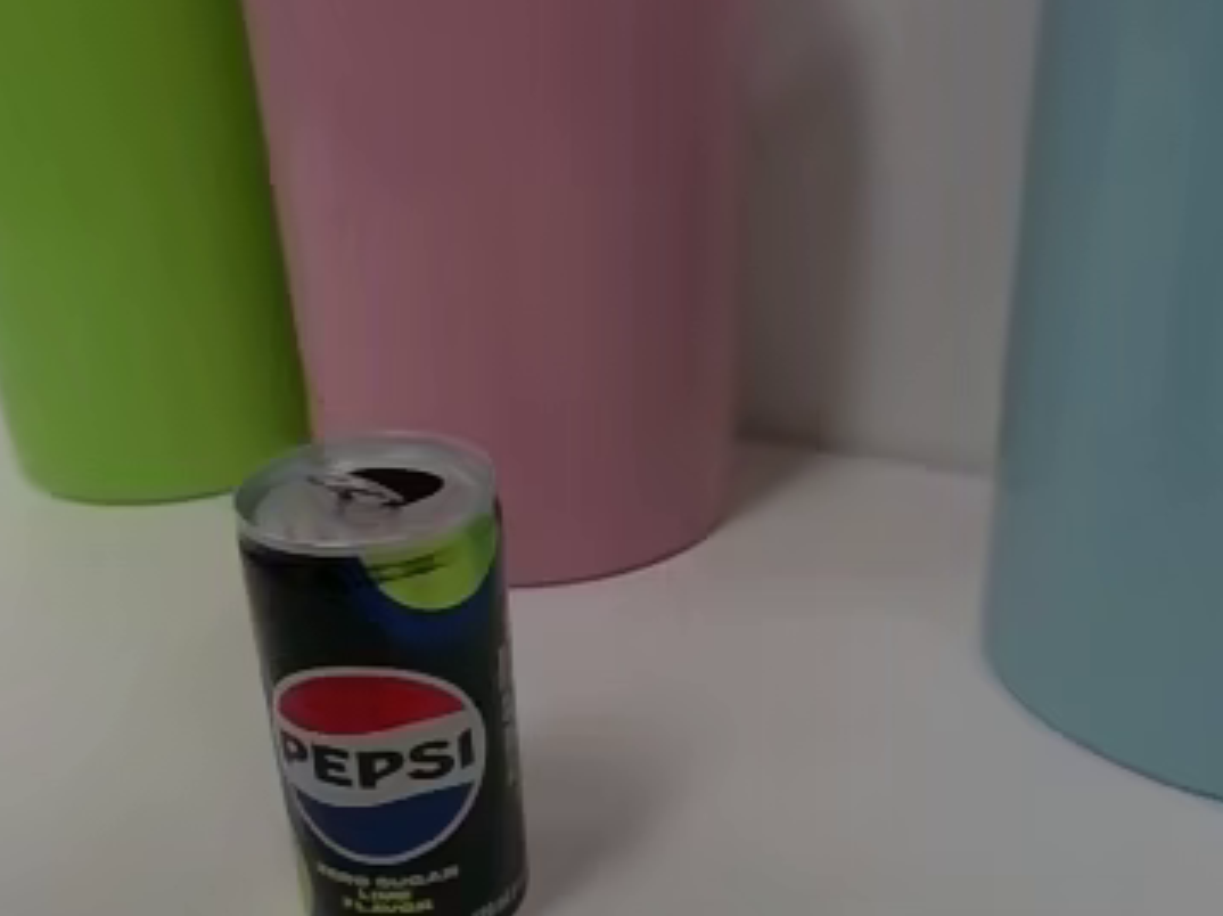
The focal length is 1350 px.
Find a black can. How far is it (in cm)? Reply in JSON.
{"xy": [380, 610], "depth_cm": 24.6}
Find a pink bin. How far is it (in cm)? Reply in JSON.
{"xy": [503, 111], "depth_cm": 35.7}
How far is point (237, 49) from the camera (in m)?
0.44
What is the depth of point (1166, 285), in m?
0.27
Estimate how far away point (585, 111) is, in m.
0.36
